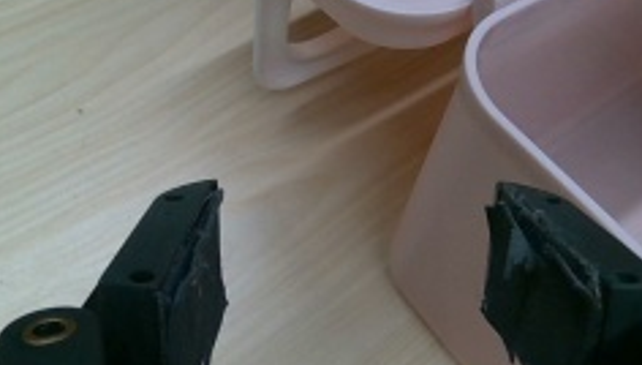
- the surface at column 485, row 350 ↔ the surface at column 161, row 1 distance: 9.7 inches
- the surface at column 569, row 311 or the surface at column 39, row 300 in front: The surface at column 569, row 311
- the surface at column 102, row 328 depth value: 2.7 inches
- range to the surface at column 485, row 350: 8.4 inches
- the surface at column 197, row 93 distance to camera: 11.7 inches
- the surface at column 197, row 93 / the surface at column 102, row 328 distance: 9.4 inches
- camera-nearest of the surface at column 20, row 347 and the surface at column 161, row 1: The surface at column 20, row 347
